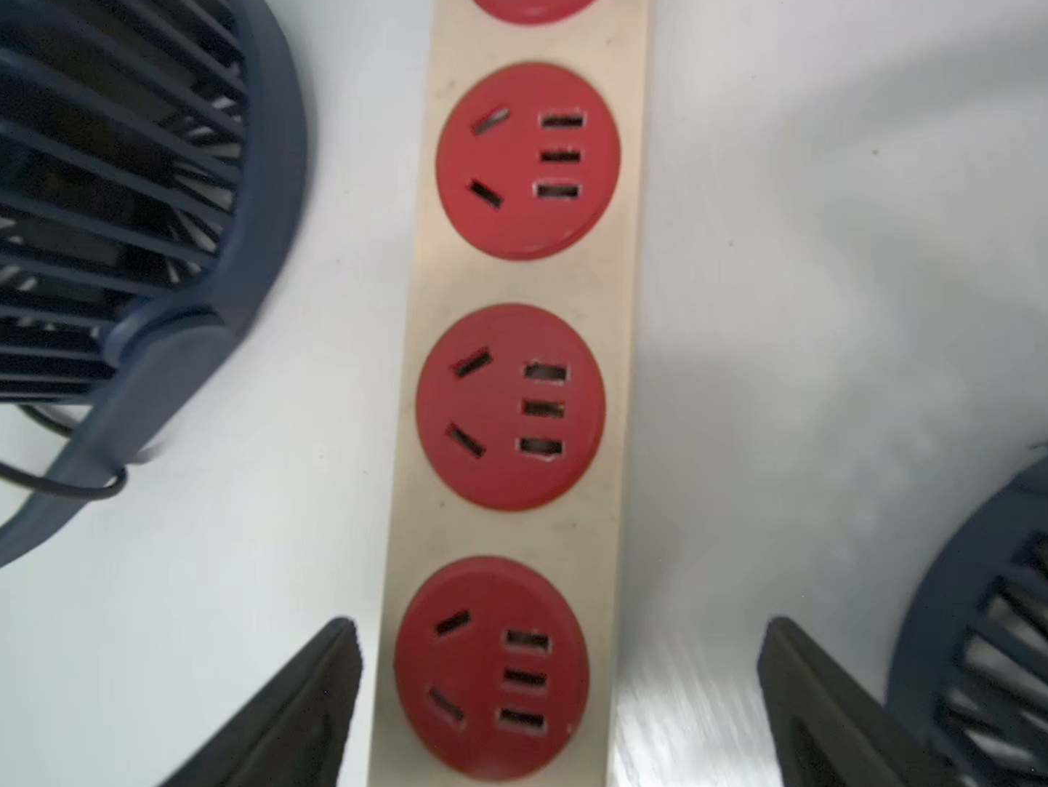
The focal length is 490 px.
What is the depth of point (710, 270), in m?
0.118
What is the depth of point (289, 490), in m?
0.133
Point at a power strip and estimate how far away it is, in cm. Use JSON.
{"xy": [498, 635], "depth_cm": 9.5}
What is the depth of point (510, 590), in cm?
9.5
